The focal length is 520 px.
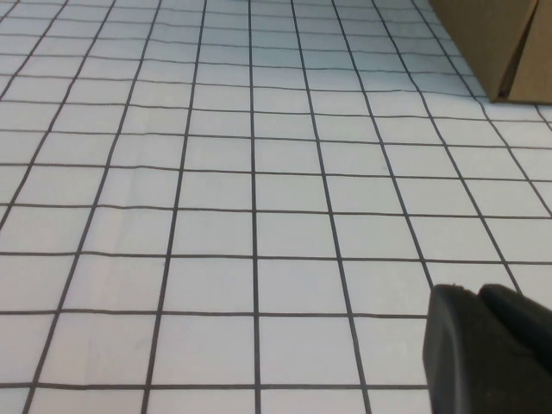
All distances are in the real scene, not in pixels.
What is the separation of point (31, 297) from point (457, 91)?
36.0 centimetres

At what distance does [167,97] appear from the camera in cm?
40.1

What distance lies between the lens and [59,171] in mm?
326

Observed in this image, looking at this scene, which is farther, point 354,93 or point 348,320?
point 354,93

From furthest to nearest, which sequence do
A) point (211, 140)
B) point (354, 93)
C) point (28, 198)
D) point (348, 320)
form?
1. point (354, 93)
2. point (211, 140)
3. point (28, 198)
4. point (348, 320)

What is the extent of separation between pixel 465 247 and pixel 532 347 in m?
0.23

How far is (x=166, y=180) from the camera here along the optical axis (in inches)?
12.89

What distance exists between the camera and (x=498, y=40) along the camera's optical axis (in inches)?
16.60

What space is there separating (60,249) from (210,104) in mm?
170

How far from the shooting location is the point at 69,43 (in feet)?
1.49

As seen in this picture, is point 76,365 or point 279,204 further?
point 279,204

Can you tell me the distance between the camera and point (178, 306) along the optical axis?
25.7 centimetres

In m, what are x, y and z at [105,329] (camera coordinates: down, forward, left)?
(0.054, 0.244, 0.077)

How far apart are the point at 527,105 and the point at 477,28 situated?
8.4cm

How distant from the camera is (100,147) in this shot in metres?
0.35

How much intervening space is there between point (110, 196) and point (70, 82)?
0.469 feet

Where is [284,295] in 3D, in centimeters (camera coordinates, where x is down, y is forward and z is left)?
(4.2, 26.7, -0.7)

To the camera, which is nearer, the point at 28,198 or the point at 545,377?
the point at 545,377

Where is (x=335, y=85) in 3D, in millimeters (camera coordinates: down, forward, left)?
(-106, 434, -54)

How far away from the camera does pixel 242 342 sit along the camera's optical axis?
24.5 centimetres

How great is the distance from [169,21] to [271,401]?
0.40 metres

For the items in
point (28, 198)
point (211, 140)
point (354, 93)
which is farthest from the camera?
point (354, 93)

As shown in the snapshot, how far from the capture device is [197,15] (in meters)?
0.52
